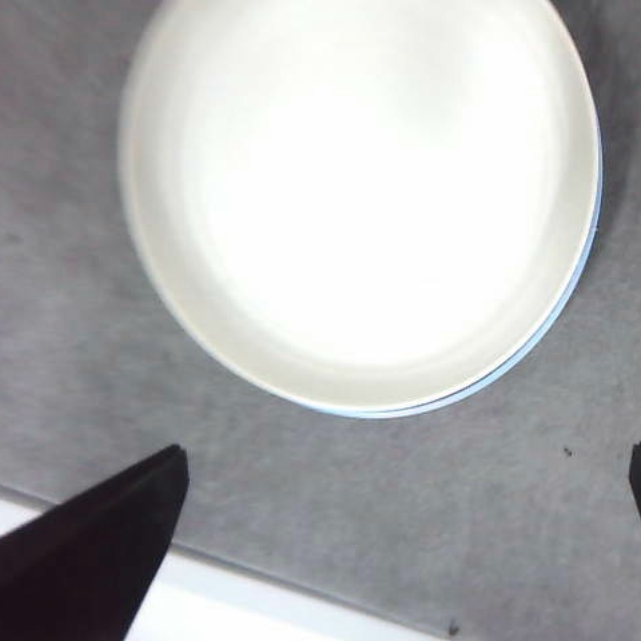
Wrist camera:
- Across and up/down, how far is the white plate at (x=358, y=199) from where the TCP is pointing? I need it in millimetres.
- Left: 24 millimeters, up: 23 millimeters.
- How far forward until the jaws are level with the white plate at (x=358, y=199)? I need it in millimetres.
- Approx. 175 millimeters.
